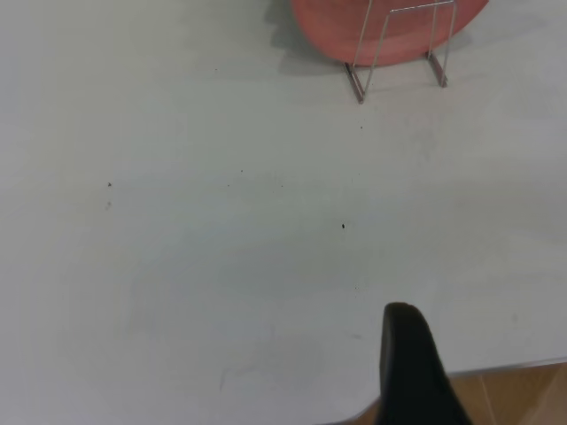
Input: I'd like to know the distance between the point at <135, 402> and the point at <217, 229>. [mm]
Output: Approx. 153 millimetres.
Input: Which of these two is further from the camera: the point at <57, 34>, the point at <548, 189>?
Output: The point at <57, 34>.
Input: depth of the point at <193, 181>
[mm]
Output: Approx. 499 millimetres.
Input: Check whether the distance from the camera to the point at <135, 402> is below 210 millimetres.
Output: No.
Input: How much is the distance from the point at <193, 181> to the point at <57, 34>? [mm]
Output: Approx. 247 millimetres.
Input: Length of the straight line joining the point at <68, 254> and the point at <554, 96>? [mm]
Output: Approx. 475 millimetres.
